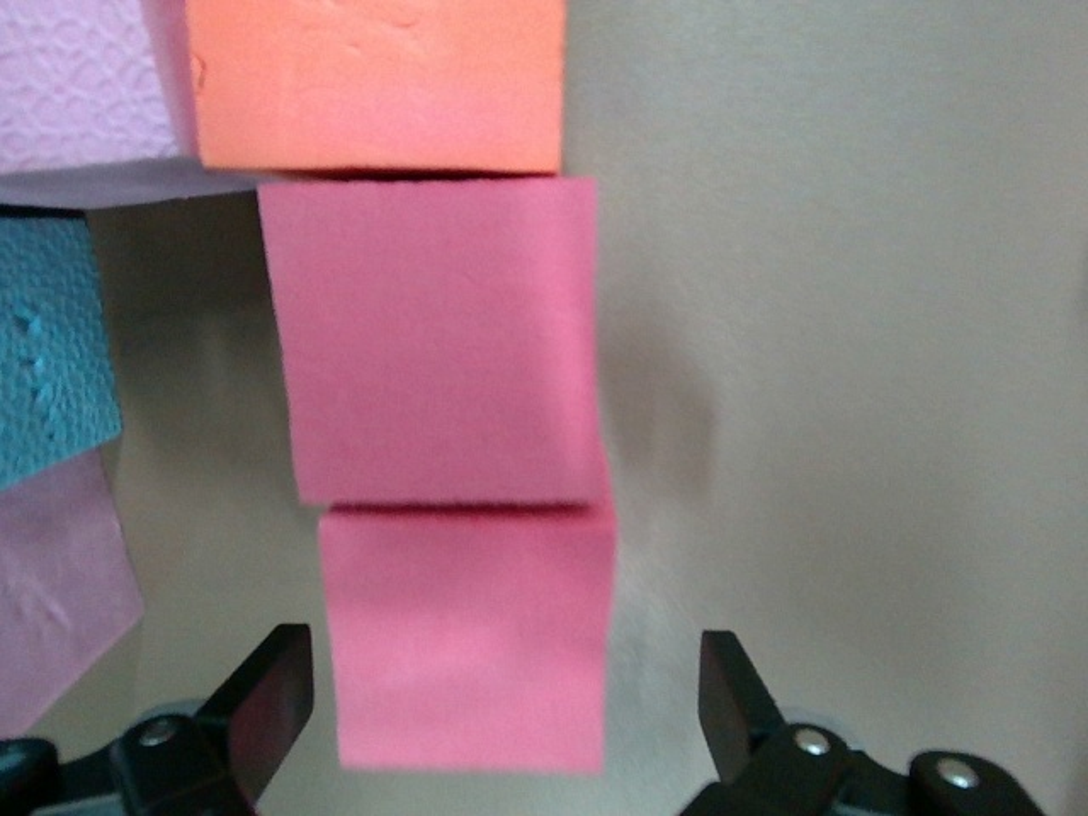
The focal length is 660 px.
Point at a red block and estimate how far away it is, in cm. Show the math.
Position in the image: (468, 640)
Endpoints: (330, 636), (606, 636)
Size in the image = 606 - 330 = 276 px
Physical size: about 5.7 cm
Distance = focal length * physical size / size in the image = 660 * 5.7 / 276 = 13.6 cm
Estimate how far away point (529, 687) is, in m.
0.139
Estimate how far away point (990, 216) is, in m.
0.166
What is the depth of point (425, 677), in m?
0.138
